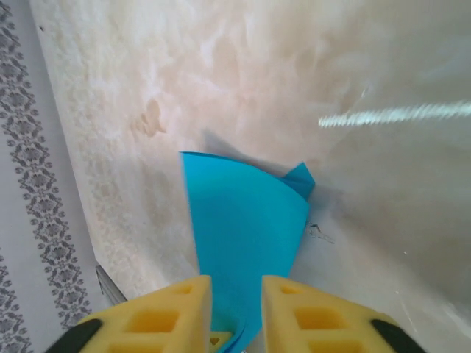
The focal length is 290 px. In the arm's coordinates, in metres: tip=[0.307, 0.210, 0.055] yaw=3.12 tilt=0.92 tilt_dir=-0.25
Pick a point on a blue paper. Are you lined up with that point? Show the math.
Blue paper: pixel (249, 212)
Where the gripper would land if lowered vertically: (323, 246)
Offset right in the picture ≈ -0.045 m
Offset up in the picture ≈ 0.001 m
Picture right, in the arm's axes = (cos(yaw), sin(yaw)) = (cos(3.12), sin(3.12)) = (-1.000, 0.022)
Picture up, in the arm's axes = (-sin(yaw), cos(yaw)) = (-0.022, -1.000)
Move = offset right × picture right + offset up × picture up = -0.045 × (-1.000, 0.022) + 0.001 × (-0.022, -1.000) = (0.045, -0.002) m
Goal = tip + move = (0.307, 0.210) + (0.045, -0.002) = (0.352, 0.208) m
Length of the move = √(0.045² + (-0.002)²) = 0.045 m
Lined up (within 0.02 m)? 0.045 ≥ 0.02, so no
